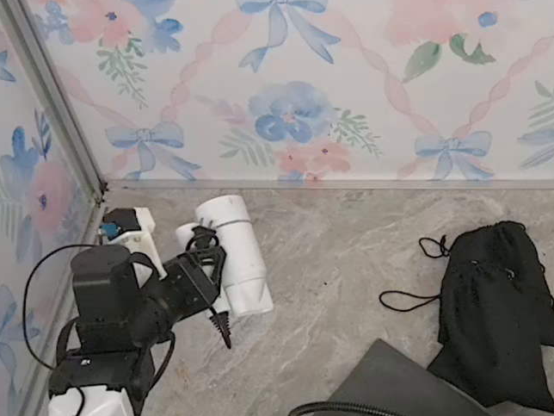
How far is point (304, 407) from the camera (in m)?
0.66
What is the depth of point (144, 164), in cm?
123.5
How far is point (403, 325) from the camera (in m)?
1.04
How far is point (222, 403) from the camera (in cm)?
95.0
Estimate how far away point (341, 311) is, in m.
1.05
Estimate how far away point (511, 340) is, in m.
0.92
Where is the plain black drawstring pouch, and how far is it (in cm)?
(515, 254), 102.6 cm
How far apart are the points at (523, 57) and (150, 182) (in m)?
0.73
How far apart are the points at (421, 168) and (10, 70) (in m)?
0.71
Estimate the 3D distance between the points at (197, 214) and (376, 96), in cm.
41.4
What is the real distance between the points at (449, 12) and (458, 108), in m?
0.18
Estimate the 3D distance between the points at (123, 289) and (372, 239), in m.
0.58
